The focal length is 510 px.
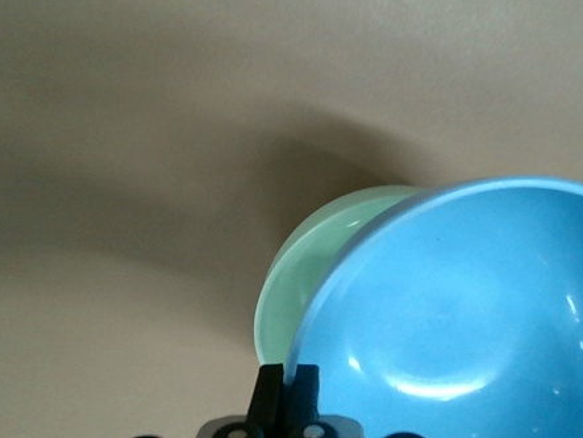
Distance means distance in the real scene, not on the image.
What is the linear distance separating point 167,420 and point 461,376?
20.6 cm

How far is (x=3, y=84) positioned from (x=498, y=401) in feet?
0.826

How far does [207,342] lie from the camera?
1.008 ft

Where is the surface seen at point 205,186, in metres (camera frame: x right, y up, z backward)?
(-0.044, 0.017, -0.265)

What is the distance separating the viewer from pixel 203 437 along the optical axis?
0.126m

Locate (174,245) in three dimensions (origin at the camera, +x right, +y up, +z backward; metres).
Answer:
(-0.062, -0.014, -0.278)

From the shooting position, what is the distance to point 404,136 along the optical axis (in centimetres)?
26.1

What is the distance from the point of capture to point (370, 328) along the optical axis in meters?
0.191

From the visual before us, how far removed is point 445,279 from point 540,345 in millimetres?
45

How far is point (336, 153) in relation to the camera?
0.262 m

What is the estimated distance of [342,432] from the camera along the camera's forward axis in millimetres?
127

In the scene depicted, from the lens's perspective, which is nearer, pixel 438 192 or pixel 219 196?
pixel 438 192

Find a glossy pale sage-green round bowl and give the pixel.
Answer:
[325, 249]

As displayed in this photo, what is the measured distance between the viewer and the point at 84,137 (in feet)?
0.818

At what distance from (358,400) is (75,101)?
183mm

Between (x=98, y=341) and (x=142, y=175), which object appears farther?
(x=98, y=341)

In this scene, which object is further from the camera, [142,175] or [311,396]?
[142,175]

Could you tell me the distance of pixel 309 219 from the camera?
0.235 meters

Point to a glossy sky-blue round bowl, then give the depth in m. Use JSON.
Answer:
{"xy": [508, 342], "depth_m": 0.193}
